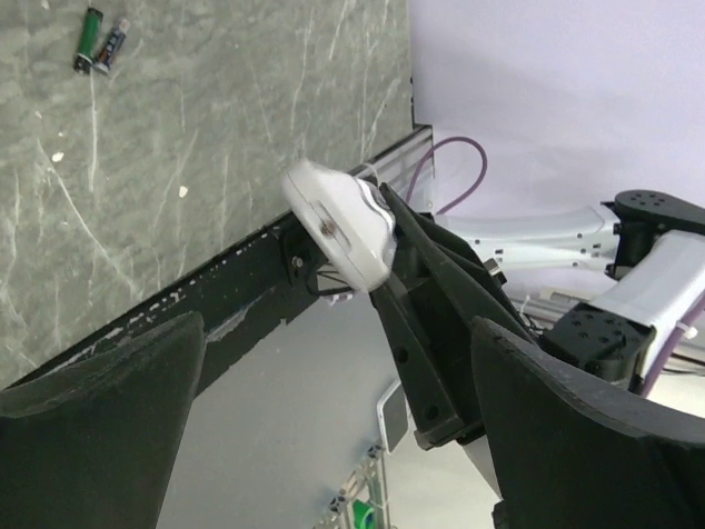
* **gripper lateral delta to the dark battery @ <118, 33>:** Left: 6.5 inches
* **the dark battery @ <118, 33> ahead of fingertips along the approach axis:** 10.2 inches
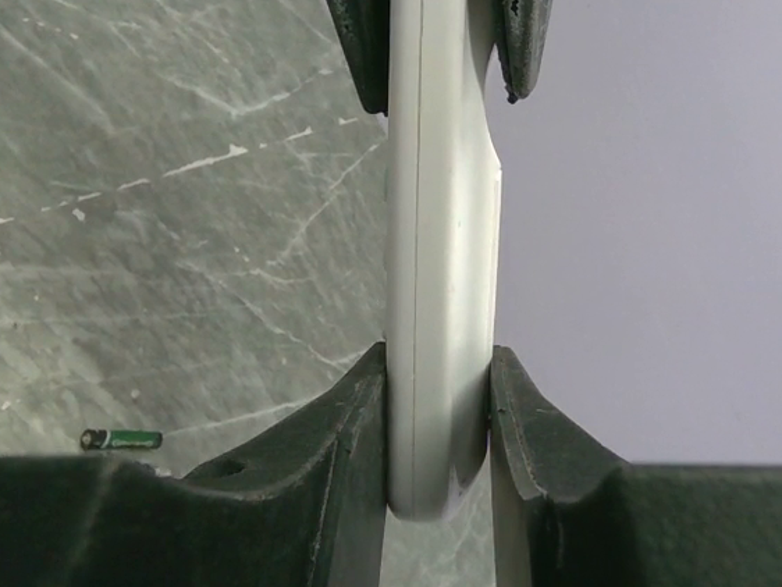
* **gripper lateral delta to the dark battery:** Left: 7.1 inches
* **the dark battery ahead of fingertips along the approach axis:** 2.4 inches
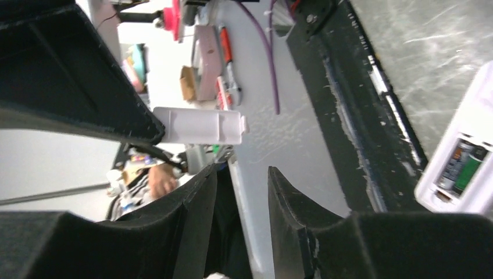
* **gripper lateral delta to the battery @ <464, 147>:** Right: 6.8 inches
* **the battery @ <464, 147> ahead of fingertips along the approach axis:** 1.5 inches
